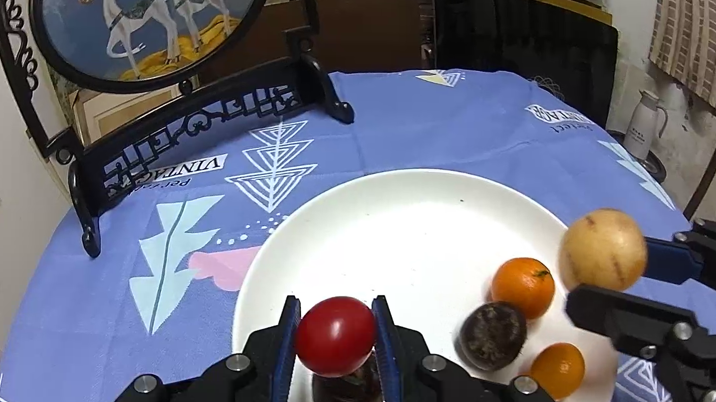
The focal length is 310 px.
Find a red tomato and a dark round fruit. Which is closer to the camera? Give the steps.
Red tomato: pixel (334, 337), depth: about 9.6 cm
Dark round fruit: pixel (492, 337), depth: about 14.7 cm
Compare the depths: 9.6 < 14.7
Closer: red tomato
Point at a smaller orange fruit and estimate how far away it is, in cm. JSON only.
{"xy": [559, 368], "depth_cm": 12.1}
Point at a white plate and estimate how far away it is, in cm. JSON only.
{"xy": [423, 238], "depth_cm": 23.5}
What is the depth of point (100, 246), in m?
0.282
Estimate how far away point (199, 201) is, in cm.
30.9
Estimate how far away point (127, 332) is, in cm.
20.5
